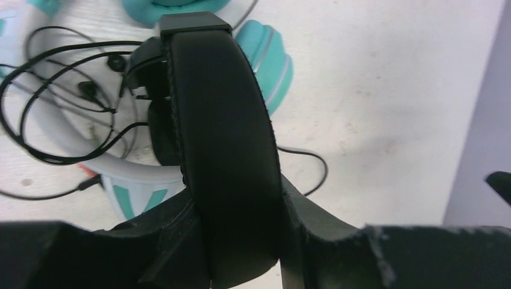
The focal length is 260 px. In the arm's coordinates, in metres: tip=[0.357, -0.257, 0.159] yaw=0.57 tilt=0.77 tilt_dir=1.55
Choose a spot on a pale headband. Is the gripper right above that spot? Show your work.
Pale headband: pixel (129, 180)
Going straight down, the gripper lands at: (184, 131)
Offset right in the picture ≈ -0.058 m
Offset up in the picture ≈ -0.034 m
Picture right, in the arm's axes = (cos(yaw), sin(yaw)) = (cos(0.57), sin(0.57)) = (0.842, 0.540)
Picture up, in the arm's axes = (-sin(yaw), cos(yaw)) = (-0.540, 0.842)
Move = offset right × picture right + offset up × picture up = -0.058 × (0.842, 0.540) + (-0.034) × (-0.540, 0.842) = (-0.030, -0.060) m
New position = tip + move = (0.357, -0.257) + (-0.030, -0.060) = (0.327, -0.317) m
Length of the move = √((-0.030)² + (-0.060)²) = 0.067 m
Lined up (within 0.02 m)? 0.067 ≥ 0.02, so no
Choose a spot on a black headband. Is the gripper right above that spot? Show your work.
Black headband: pixel (223, 150)
Going straight down, the gripper lands at: (184, 131)
Offset right in the picture ≈ -0.027 m (measured in the arm's xy plane; from this camera angle, the point appears right of the landing spot)
Offset up in the picture ≈ 0.029 m (measured in the arm's xy plane; from this camera angle, the point appears below the landing spot)
Picture right, in the arm's axes = (cos(yaw), sin(yaw)) = (cos(0.57), sin(0.57)) = (0.842, 0.540)
Picture up, in the arm's axes = (-sin(yaw), cos(yaw)) = (-0.540, 0.842)
Move = offset right × picture right + offset up × picture up = -0.027 × (0.842, 0.540) + 0.029 × (-0.540, 0.842) = (-0.038, 0.010) m
New position = tip + move = (0.357, -0.257) + (-0.038, 0.010) = (0.319, -0.247) m
Length of the move = √((-0.038)² + 0.010²) = 0.039 m
Lined up (within 0.02 m)? 0.039 ≥ 0.02, so no
